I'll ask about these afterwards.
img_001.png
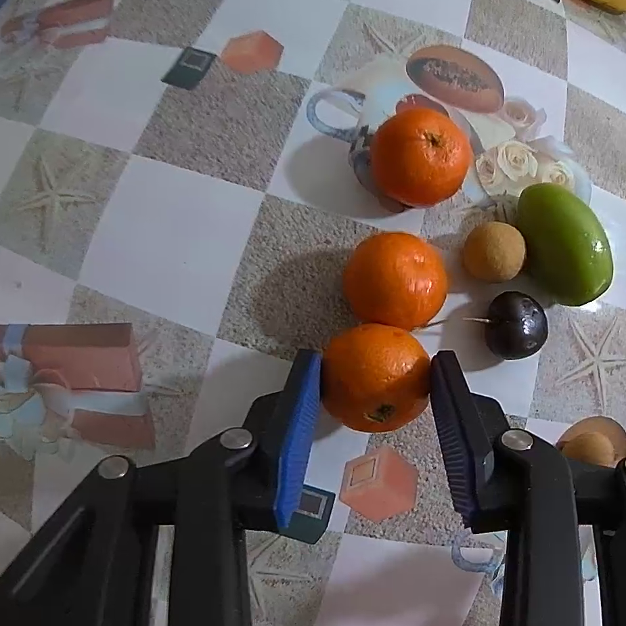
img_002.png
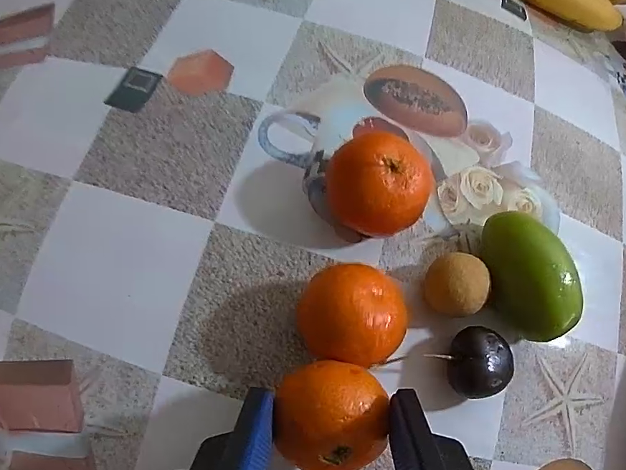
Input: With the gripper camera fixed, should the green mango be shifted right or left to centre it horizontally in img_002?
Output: left
